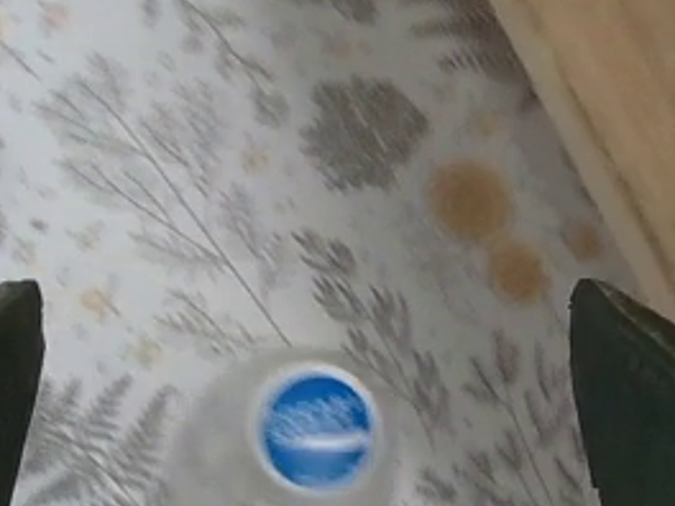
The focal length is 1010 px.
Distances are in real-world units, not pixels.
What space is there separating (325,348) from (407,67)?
0.476 ft

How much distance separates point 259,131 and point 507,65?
0.428 feet

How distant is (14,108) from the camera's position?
44.8 cm

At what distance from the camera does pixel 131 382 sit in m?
0.424

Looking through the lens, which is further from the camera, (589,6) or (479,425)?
(479,425)

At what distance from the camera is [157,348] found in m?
0.430

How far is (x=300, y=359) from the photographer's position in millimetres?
438

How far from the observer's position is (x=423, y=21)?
0.497m

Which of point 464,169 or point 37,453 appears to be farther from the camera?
point 464,169

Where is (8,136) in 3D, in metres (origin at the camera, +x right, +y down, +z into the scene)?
(-0.147, -0.052, 0.444)

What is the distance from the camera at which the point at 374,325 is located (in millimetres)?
449

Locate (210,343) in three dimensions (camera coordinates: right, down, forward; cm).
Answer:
(-5.4, 3.8, 43.4)

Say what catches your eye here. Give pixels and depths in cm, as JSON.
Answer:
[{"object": "blue cap", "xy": [318, 430], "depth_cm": 22.7}]

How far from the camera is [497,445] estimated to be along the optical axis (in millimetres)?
443

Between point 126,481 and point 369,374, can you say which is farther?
point 369,374

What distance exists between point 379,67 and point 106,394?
0.200 meters

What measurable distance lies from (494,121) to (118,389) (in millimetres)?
217

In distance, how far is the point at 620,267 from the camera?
478mm
